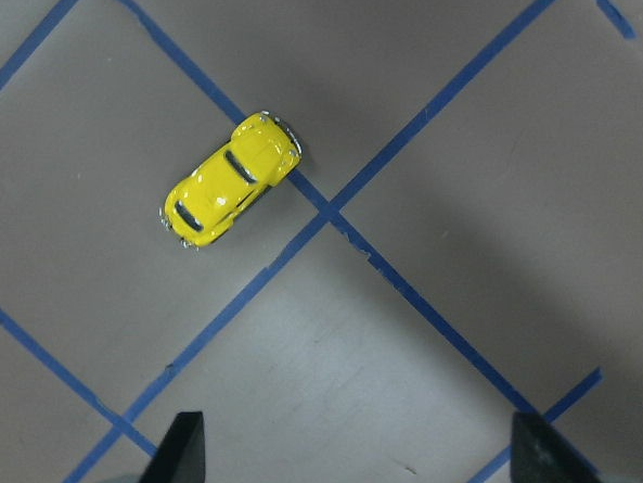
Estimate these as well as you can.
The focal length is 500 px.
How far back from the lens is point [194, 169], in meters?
0.355 m.
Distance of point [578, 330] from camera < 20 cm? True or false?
false
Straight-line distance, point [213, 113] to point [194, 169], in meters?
0.042 m or so.
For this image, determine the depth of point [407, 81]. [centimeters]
Looks like 34.5 cm.
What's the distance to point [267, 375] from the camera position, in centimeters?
Roughly 37.9 cm from the viewpoint.
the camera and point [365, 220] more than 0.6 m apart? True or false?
false
